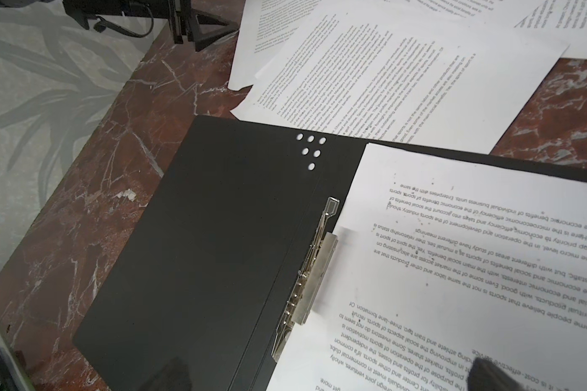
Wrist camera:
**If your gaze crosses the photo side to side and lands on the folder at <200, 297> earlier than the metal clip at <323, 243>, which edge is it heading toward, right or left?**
right

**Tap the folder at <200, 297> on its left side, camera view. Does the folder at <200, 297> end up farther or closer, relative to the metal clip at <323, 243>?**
closer

